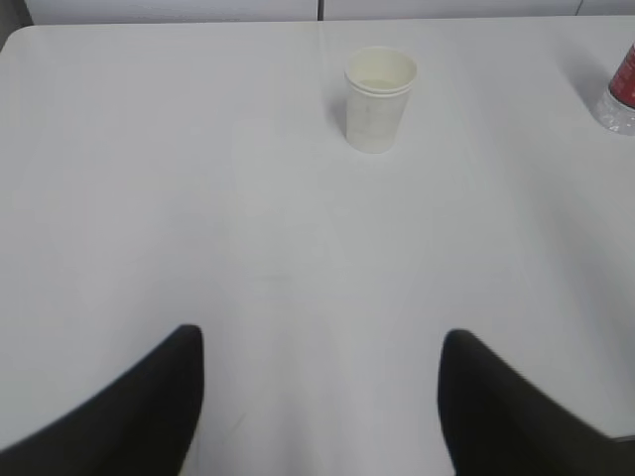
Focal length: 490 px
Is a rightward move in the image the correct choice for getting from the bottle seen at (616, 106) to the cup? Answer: no
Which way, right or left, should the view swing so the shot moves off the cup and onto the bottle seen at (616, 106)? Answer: right
